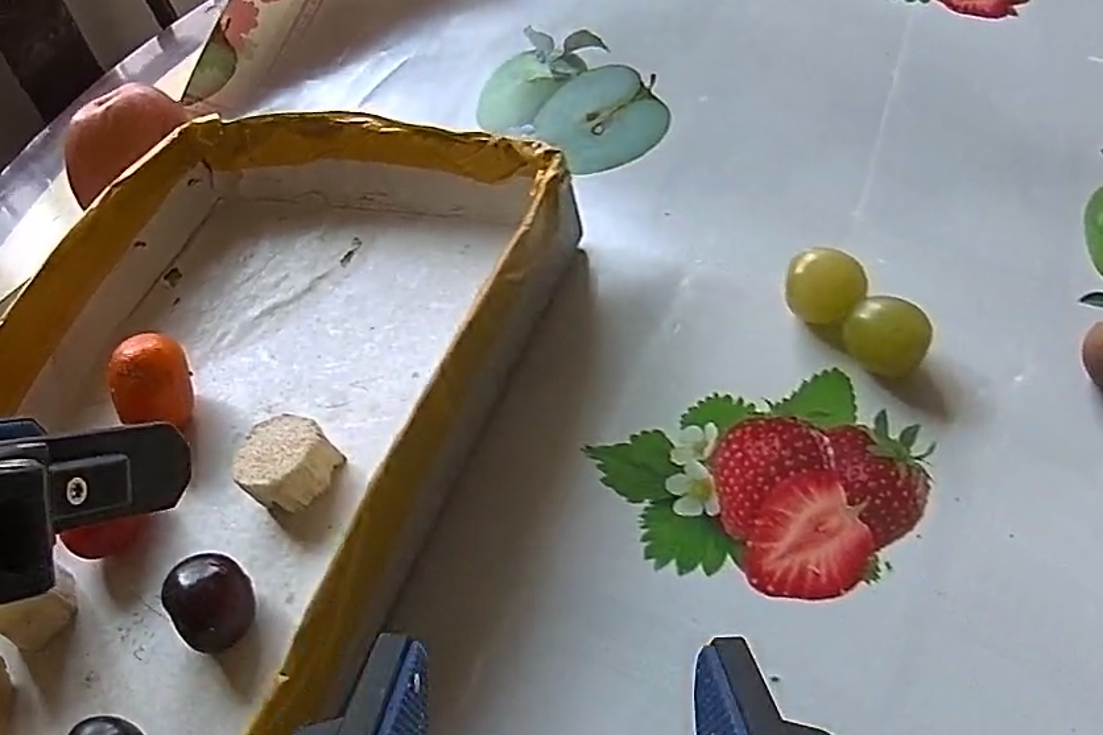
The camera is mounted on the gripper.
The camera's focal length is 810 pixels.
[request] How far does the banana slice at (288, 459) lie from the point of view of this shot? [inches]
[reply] 9.1
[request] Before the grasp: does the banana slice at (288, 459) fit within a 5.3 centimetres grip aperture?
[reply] Yes
